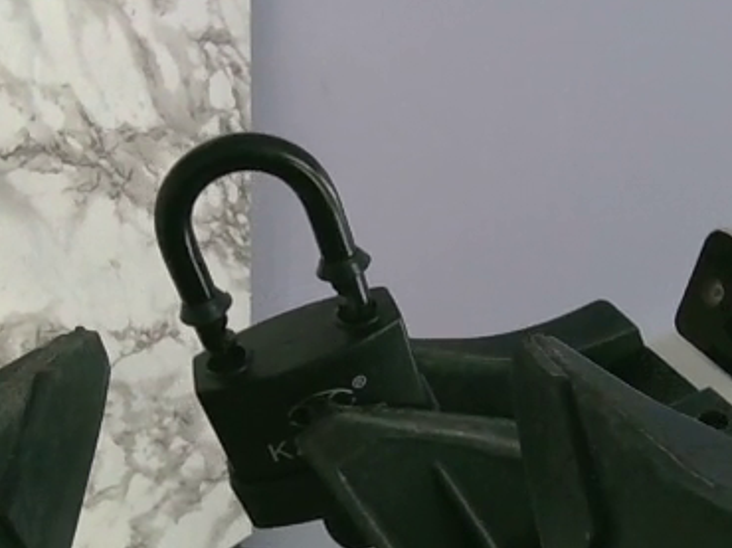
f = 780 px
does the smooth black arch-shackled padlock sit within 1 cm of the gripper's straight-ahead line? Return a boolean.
false

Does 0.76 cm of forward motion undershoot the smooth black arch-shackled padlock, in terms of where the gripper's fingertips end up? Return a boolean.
true

